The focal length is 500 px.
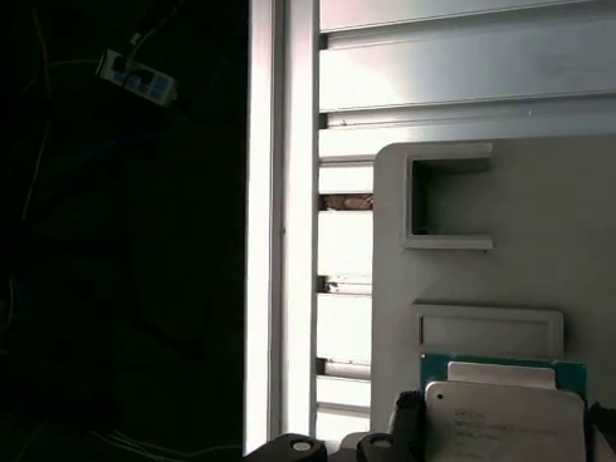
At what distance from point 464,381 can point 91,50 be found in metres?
1.394

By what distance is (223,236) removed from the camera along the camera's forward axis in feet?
3.674

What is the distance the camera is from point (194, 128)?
1.143m

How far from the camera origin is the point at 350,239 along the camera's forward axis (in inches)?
9.08

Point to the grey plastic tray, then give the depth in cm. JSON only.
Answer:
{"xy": [524, 232], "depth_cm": 20.0}

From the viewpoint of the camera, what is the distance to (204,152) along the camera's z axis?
1.132 meters

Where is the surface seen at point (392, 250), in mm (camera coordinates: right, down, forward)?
(37, 9, 222)

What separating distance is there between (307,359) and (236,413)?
0.956 metres

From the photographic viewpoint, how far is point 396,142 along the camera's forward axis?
0.729 ft

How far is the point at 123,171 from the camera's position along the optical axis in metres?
1.233

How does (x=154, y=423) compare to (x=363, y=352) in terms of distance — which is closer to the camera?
(x=363, y=352)

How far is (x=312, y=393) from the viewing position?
227 millimetres

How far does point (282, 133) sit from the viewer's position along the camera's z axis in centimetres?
23.8

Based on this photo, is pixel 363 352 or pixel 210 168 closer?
pixel 363 352

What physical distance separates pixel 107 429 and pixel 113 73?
0.919m

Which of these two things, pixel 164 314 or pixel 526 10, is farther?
pixel 164 314

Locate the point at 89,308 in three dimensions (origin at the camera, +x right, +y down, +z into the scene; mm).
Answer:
(-576, 204, 1274)

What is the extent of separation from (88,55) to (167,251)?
1.938 ft
